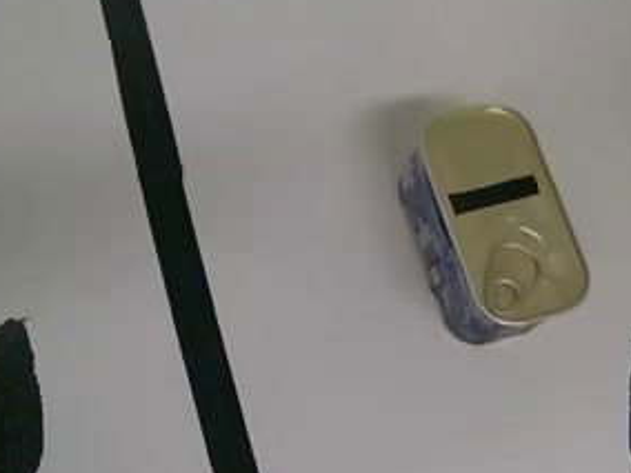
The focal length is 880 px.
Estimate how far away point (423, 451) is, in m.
0.39
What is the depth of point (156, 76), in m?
0.41
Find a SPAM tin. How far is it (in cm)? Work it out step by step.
Position in the image: (507, 267)
Edge pixels: (445, 114), (529, 330)
Size in pixels = √((529 − 445)² + (330 − 114)²) = 232 px
Actual size ≈ 10.2 cm
Distance from the camera = focal length × actual size / size in pixels = 880 × 10.2 / 232 = 38.7 cm
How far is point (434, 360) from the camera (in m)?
0.40
